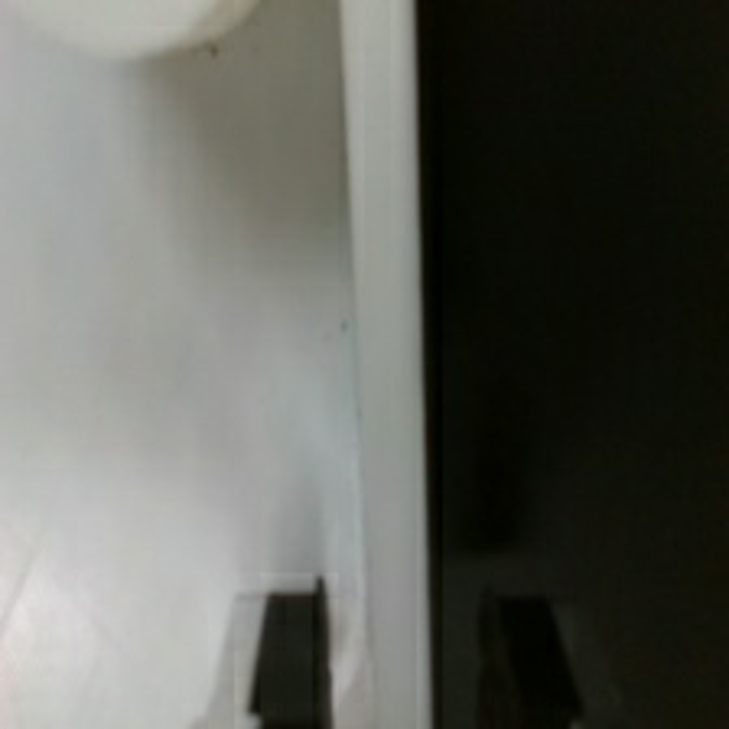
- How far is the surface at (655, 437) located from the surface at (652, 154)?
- Estimated: 25 mm.
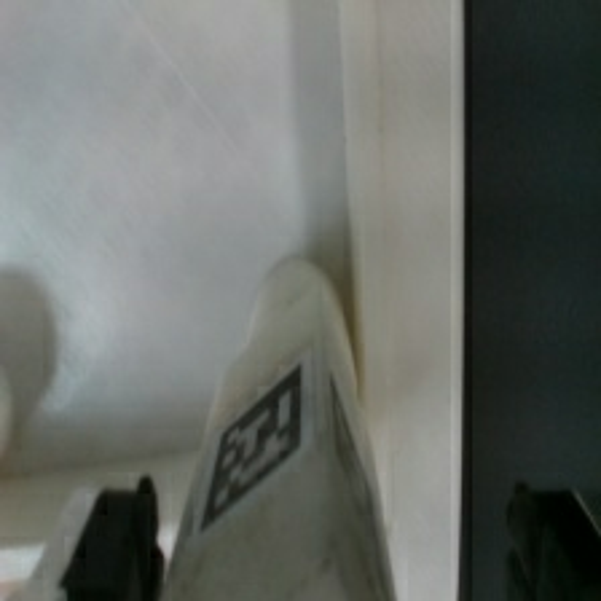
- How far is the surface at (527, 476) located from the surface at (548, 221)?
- Estimated: 53 mm.
